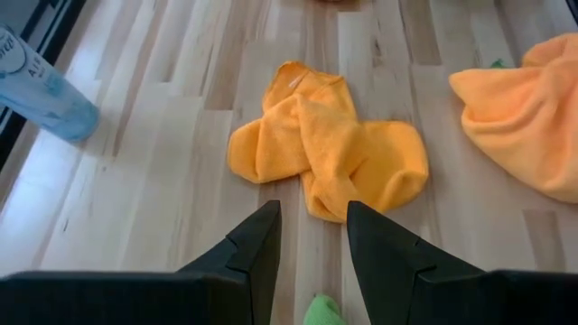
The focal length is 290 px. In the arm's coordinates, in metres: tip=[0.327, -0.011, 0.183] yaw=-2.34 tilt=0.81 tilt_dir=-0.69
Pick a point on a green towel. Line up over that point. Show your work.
Green towel: at (323, 305)
Going straight down, the gripper lands at: (320, 274)
Gap right in the image ≈ 0.002 m
Gap up in the image ≈ -0.028 m
Image right, in the arm's axes = (cos(yaw), sin(yaw)) = (cos(-2.34), sin(-2.34)) = (-0.696, -0.718)
Image up, in the arm's axes = (-sin(yaw), cos(yaw)) = (0.718, -0.696)
Move = gap right · image right + gap up · image up = 0.002 · (-0.696, -0.718) + (-0.028) · (0.718, -0.696) = (-0.021, 0.018) m
New position = tip + move = (0.327, -0.011) + (-0.021, 0.018) = (0.306, 0.007) m
Length of the move = √((-0.021)² + 0.018²) = 0.028 m
Lined up to begin with (within 0.02 m)? 0.028 ≥ 0.02, so no
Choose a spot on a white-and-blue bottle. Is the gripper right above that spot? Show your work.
White-and-blue bottle: at (39, 94)
Going straight down, the gripper lands at: (320, 274)
Gap right in the image ≈ -0.275 m
Gap up in the image ≈ 0.164 m
Image right, in the arm's axes = (cos(yaw), sin(yaw)) = (cos(-2.34), sin(-2.34)) = (-0.696, -0.718)
Image up, in the arm's axes = (-sin(yaw), cos(yaw)) = (0.718, -0.696)
Move = gap right · image right + gap up · image up = -0.275 · (-0.696, -0.718) + 0.164 · (0.718, -0.696) = (0.309, 0.083) m
New position = tip + move = (0.327, -0.011) + (0.309, 0.083) = (0.636, 0.072) m
Length of the move = √(0.309² + 0.083²) = 0.320 m
Lined up (within 0.02 m)? 0.320 ≥ 0.02, so no
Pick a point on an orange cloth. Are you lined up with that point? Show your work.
Orange cloth: at (358, 161)
Going straight down, the gripper lands at: (320, 274)
Gap right in the image ≈ 0.043 m
Gap up in the image ≈ 0.106 m
Image right, in the arm's axes = (cos(yaw), sin(yaw)) = (cos(-2.34), sin(-2.34)) = (-0.696, -0.718)
Image up, in the arm's axes = (-sin(yaw), cos(yaw)) = (0.718, -0.696)
Move = gap right · image right + gap up · image up = 0.043 · (-0.696, -0.718) + 0.106 · (0.718, -0.696) = (0.046, -0.105) m
New position = tip + move = (0.327, -0.011) + (0.046, -0.105) = (0.373, -0.116) m
Length of the move = √(0.046² + (-0.105)²) = 0.115 m
Lined up (within 0.02 m)? 0.115 ≥ 0.02, so no
